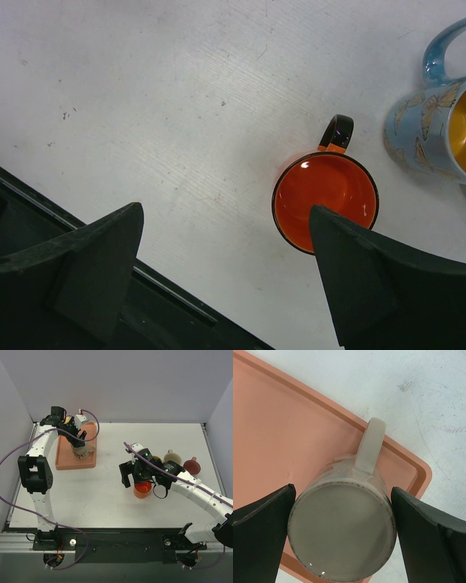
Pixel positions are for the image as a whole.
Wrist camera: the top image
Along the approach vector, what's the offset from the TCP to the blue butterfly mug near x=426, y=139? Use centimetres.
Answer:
About 7.7cm.
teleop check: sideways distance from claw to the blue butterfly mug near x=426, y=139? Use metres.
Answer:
0.151m to the right.
